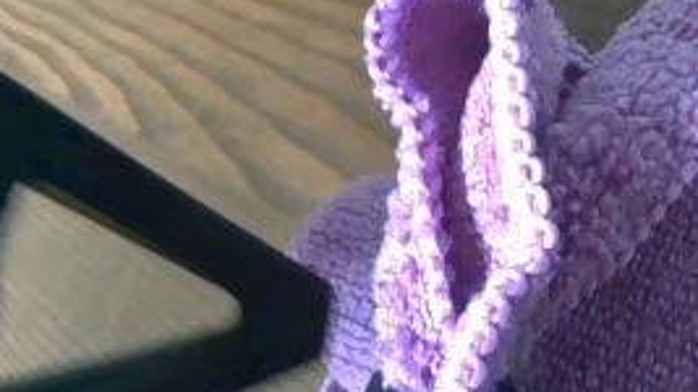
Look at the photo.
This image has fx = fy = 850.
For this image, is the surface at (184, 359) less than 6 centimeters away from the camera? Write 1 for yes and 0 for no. 0
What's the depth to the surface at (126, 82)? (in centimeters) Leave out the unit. 34.3
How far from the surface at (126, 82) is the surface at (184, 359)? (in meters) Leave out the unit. 0.221
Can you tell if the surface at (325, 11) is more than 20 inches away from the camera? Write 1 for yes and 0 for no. 0
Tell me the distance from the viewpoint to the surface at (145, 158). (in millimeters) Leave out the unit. 318
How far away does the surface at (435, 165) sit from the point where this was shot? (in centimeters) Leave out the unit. 9.5
